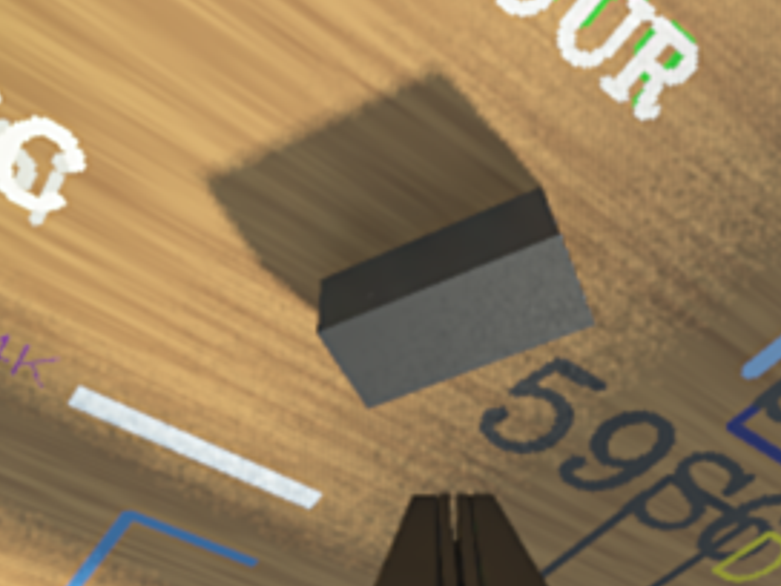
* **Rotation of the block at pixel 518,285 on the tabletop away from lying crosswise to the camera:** 26°
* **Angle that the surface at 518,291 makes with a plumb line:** 90°
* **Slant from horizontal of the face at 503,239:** 89°
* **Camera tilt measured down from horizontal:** 56°
